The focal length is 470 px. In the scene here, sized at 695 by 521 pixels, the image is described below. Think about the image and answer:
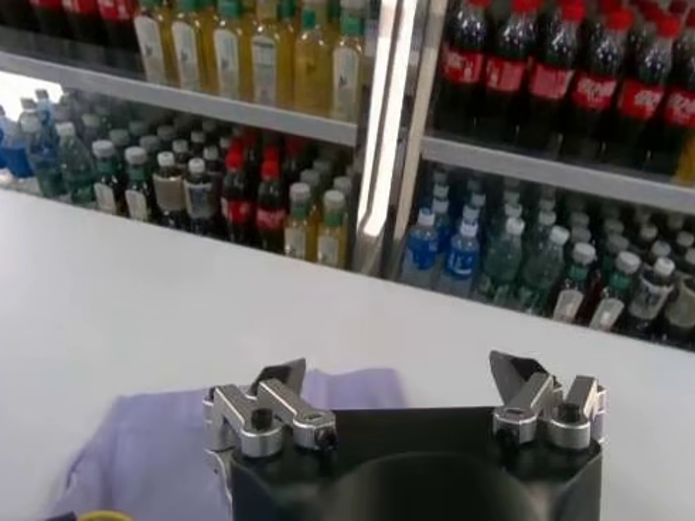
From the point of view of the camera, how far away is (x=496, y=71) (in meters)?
0.725

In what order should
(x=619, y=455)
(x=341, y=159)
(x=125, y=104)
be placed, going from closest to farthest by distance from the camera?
(x=619, y=455) → (x=341, y=159) → (x=125, y=104)

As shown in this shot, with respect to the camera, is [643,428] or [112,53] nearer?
[643,428]

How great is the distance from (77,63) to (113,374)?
88.7 cm

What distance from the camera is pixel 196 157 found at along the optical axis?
1.012m

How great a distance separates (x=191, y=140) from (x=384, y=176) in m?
0.537

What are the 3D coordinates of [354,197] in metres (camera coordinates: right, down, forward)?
(0.014, -0.105, 0.788)

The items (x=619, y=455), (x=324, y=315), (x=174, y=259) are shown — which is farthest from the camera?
(x=174, y=259)

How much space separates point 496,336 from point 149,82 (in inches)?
32.81

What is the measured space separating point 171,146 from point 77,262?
0.804m

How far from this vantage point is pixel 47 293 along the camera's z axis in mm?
302

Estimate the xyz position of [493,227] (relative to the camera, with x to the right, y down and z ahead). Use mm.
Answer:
(281, -64, 880)

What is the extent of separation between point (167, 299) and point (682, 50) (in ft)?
2.548

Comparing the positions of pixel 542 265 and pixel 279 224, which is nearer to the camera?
pixel 542 265

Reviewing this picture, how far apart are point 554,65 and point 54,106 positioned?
1.081 m

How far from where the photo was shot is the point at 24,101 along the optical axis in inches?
44.99

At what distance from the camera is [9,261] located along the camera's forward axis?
32.5cm

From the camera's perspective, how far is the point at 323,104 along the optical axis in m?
0.837

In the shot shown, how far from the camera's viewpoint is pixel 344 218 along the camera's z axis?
921mm

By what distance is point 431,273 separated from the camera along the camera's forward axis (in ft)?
2.991

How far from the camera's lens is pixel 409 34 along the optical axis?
63.2 centimetres

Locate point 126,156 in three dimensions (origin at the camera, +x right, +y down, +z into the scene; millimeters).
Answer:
(-446, -211, 997)

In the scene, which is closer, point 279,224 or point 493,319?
point 493,319
